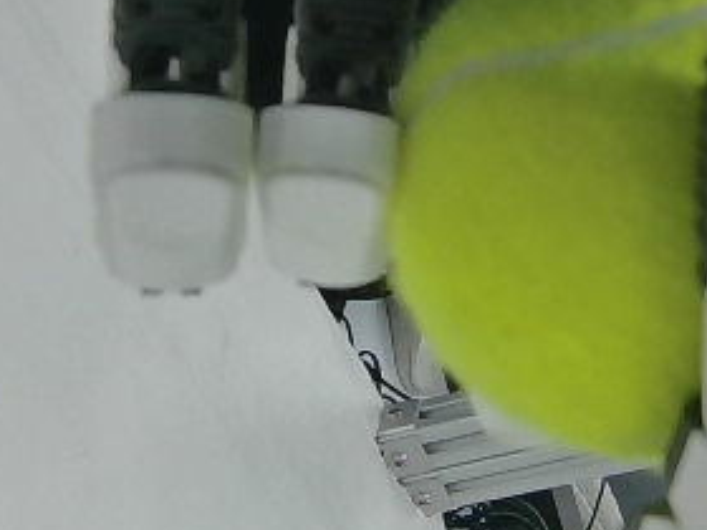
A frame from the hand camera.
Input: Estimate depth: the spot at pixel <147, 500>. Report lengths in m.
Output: approximately 0.46 meters
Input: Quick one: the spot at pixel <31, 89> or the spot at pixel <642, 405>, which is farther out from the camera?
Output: the spot at pixel <31, 89>
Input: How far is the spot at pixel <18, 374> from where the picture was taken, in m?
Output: approximately 0.41 meters
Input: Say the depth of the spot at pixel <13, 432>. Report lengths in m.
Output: approximately 0.40 meters
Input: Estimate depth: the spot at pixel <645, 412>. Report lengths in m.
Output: approximately 0.11 meters
